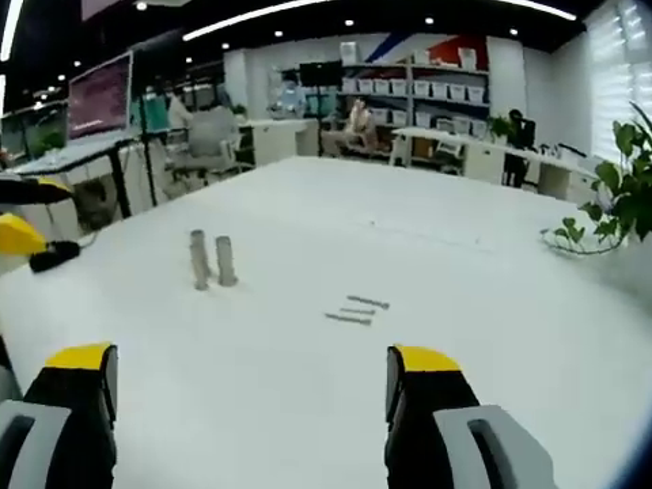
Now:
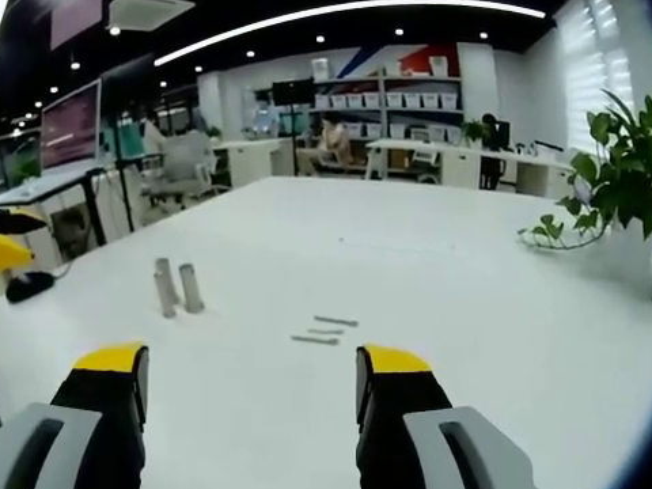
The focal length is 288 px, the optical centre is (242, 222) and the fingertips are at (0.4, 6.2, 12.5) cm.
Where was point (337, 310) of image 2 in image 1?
[368, 291]
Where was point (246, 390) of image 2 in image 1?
[280, 365]
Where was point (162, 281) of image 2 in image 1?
[196, 253]
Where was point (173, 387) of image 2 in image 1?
[205, 359]
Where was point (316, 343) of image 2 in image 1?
[349, 322]
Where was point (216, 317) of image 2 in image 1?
[248, 291]
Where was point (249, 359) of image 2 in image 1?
[282, 334]
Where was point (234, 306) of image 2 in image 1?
[266, 281]
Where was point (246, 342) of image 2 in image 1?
[279, 318]
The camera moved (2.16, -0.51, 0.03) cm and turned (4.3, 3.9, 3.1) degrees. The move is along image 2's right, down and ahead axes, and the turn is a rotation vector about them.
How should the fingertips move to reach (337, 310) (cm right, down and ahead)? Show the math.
Same point in image 1: (368, 291)
Lens distortion: too large to triangulate
Estimated depth ≈ 33.6 cm
Right of the camera ≈ 11.9 cm
Down from the camera ≈ 11.0 cm
From the fingertips = (right, down, depth) - fingertips = (11.9, 11.0, 33.6) - (0.4, 6.2, 12.5) = (11.5, 4.8, 21.1) cm
Between the fingers? no
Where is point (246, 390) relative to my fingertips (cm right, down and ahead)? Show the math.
Same point in image 1: (280, 365)
Lens distortion: too large to triangulate
Estimated depth ≈ 23.4 cm
Right of the camera ≈ 0.3 cm
Down from the camera ≈ 15.5 cm
From the fingertips = (right, down, depth) - fingertips = (0.3, 15.5, 23.4) - (0.4, 6.2, 12.5) = (-0.1, 9.3, 10.9) cm
Between the fingers? no
